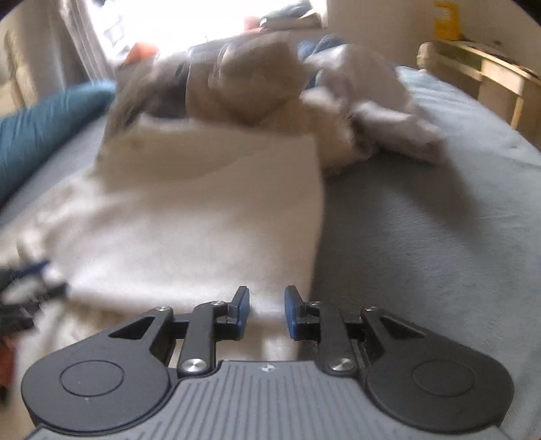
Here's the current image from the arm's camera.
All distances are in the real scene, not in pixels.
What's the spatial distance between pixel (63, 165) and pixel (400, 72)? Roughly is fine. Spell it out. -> Forty-three inches.
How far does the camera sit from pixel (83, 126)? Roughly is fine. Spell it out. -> Twenty-seven inches.
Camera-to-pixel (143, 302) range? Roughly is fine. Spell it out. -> Six inches.
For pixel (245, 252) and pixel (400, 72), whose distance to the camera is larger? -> Pixel (400, 72).
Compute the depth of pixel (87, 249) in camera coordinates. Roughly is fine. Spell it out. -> Eight inches.
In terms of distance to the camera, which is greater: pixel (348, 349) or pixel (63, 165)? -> Pixel (63, 165).
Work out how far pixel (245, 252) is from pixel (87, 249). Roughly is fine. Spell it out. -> Seven inches.
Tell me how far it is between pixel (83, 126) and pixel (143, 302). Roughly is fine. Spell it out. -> Thirty-seven inches.
